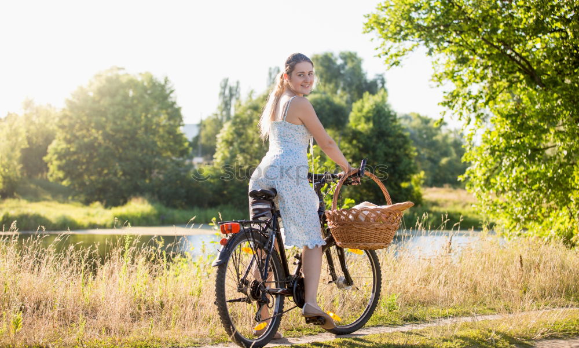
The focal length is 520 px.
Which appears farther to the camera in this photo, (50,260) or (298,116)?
(50,260)

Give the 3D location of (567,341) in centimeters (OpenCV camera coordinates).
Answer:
(198, 119, 368)

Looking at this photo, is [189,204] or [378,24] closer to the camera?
[378,24]

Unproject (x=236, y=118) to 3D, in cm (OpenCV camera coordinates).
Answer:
(-334, -346, 3259)

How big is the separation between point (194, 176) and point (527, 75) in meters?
25.0

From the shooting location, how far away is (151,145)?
33000mm

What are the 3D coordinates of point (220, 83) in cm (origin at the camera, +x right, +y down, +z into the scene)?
(-790, -1040, 5956)

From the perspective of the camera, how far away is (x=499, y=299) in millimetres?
5223

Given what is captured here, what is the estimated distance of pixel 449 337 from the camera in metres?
3.66

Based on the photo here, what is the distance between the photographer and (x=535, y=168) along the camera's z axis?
7.99 m

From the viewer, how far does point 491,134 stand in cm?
857

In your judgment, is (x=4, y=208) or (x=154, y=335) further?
(x=4, y=208)

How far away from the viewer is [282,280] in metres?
3.43

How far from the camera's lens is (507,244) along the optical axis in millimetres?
7227

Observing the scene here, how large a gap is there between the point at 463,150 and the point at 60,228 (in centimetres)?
4175

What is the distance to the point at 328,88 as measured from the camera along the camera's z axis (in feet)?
146

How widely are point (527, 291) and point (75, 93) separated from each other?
34088mm

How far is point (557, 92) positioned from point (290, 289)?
6.01 metres

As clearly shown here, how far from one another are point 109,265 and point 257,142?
2542 centimetres

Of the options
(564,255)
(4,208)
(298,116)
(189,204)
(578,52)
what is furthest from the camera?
(189,204)

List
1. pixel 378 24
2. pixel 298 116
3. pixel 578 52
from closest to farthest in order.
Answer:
1. pixel 298 116
2. pixel 578 52
3. pixel 378 24

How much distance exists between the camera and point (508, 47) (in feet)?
27.5

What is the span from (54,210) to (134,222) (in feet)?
14.4
